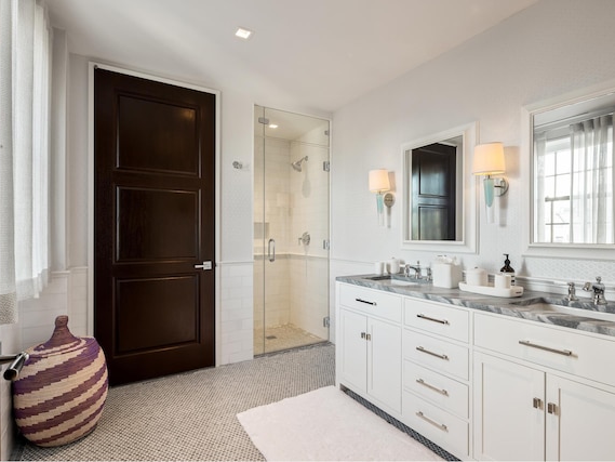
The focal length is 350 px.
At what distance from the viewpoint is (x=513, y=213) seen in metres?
2.22

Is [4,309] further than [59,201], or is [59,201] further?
[59,201]

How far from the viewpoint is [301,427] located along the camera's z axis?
7.53ft

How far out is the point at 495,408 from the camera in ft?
5.68

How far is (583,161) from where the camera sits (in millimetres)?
1895

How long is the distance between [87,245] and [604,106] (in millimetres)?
3575

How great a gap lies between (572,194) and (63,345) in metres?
3.15

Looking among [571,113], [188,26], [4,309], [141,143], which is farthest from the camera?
[141,143]

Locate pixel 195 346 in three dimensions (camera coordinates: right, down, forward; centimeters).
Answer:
(-103, 107, 329)

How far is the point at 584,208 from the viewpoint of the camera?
1891 mm

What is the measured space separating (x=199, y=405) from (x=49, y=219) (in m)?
1.70

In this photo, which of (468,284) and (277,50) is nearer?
(468,284)

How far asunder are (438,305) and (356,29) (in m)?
1.90

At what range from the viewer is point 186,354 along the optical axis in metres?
3.24

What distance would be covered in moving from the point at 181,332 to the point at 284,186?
5.85 feet

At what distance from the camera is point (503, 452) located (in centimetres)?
170

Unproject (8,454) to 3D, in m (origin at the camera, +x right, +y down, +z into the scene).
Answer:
(-1.63, 1.22, 1.98)

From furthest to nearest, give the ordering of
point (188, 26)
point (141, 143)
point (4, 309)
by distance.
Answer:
point (141, 143) → point (188, 26) → point (4, 309)

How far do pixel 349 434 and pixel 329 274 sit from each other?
1983 mm

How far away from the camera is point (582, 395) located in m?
1.43

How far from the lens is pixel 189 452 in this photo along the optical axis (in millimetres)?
2062

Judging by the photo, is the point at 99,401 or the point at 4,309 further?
the point at 99,401

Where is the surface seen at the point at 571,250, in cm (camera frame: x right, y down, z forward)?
(149, 11, 195)
